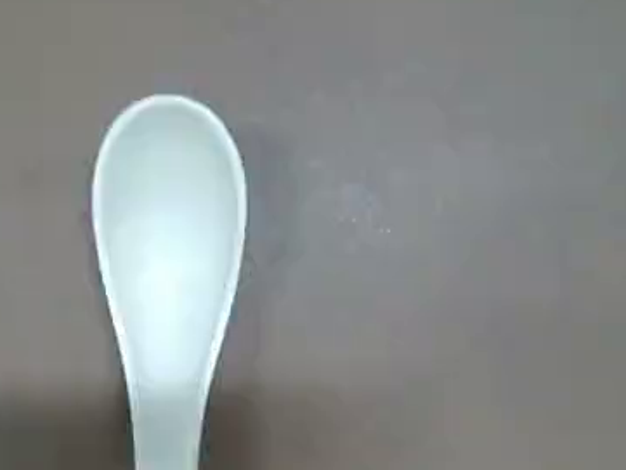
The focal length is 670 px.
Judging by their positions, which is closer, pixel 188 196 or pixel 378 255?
pixel 188 196

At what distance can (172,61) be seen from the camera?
17.4cm

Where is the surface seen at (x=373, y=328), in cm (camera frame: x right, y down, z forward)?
(1.5, 2.4, 17.1)

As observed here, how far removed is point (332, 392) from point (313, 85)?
7.9 cm

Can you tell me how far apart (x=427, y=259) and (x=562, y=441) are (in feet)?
0.189

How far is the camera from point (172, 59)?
0.174 m

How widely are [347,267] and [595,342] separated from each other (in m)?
0.066

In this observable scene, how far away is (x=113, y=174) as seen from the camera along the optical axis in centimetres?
15.1

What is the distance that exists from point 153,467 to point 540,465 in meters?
0.097

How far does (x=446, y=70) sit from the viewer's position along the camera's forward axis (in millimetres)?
182

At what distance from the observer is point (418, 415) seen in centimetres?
17.0

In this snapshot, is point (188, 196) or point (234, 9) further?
point (234, 9)

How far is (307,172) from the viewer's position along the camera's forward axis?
174 millimetres

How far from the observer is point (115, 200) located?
0.497 feet

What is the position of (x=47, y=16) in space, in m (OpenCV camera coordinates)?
(-0.068, -0.056, 0.171)

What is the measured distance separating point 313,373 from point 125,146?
0.235ft

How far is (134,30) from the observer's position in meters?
0.174

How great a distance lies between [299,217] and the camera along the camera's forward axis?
17.3 cm

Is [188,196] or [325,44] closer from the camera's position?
[188,196]

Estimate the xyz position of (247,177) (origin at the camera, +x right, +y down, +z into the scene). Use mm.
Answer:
(-17, -14, 172)
